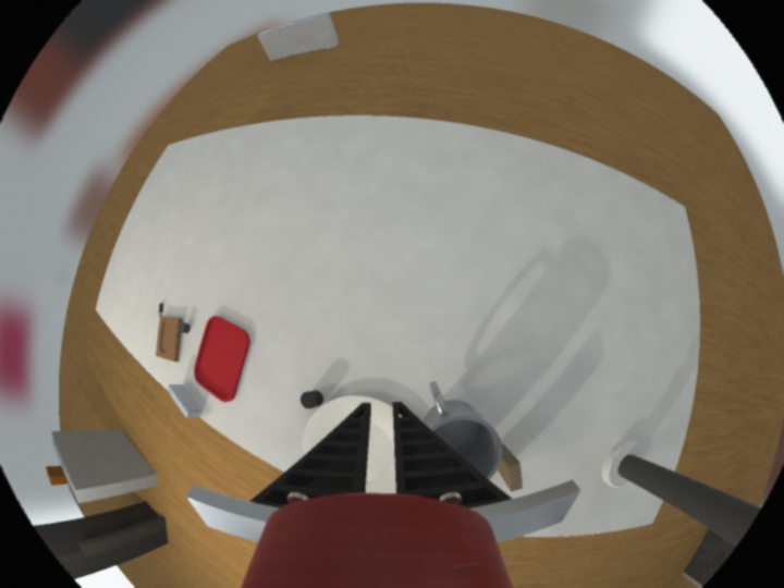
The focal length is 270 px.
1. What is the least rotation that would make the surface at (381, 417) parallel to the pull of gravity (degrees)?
74°.
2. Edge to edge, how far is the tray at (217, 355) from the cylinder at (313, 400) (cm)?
14.6 cm.
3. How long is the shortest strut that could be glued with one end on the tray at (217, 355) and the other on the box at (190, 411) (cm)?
4.9 cm.
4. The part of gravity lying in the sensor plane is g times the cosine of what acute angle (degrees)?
73°.
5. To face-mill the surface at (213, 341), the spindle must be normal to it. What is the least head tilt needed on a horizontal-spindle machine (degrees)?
90°.
